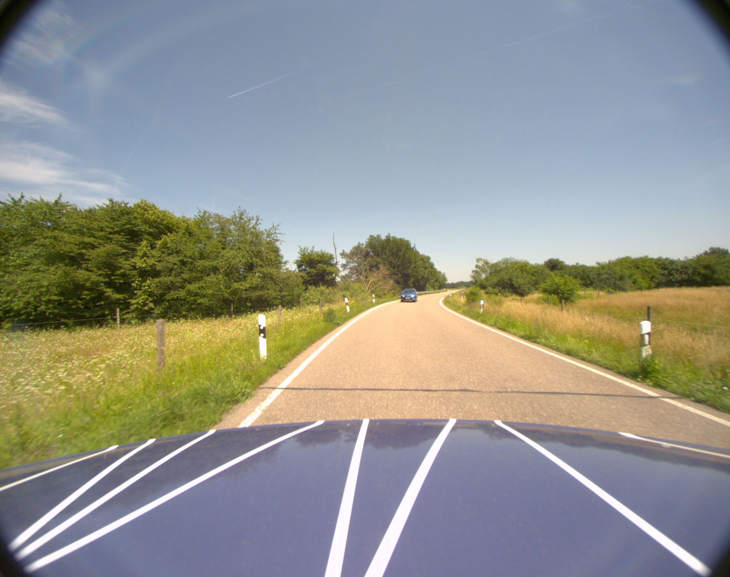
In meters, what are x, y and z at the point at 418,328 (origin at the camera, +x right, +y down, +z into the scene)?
(2.00, 1.42, 9.87)

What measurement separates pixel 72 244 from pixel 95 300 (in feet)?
13.2

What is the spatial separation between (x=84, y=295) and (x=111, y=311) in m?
1.72

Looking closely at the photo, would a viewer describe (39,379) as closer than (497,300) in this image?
Yes

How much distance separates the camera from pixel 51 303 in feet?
53.1

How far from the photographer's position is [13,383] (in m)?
6.30

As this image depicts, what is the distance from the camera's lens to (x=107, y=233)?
2003 centimetres

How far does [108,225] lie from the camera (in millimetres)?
18253

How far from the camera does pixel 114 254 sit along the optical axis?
57.1 ft

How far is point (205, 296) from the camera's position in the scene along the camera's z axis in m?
21.9

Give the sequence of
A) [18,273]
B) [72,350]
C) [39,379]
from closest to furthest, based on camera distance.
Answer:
[39,379]
[72,350]
[18,273]

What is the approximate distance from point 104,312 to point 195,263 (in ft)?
22.4

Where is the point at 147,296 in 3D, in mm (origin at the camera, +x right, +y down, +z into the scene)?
(-15805, 387, 18540)

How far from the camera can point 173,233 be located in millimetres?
21417

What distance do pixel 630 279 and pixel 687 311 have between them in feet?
137

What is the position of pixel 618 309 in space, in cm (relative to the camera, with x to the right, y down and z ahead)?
(1822, 131, 1852)

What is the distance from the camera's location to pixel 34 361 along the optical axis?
894cm

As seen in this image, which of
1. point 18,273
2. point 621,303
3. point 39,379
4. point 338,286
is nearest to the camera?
point 39,379

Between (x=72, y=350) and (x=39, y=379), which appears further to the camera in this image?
(x=72, y=350)

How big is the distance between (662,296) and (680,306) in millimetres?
6386

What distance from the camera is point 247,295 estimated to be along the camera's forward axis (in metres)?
21.2

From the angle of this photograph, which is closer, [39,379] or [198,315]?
[39,379]

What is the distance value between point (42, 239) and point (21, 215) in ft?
5.99
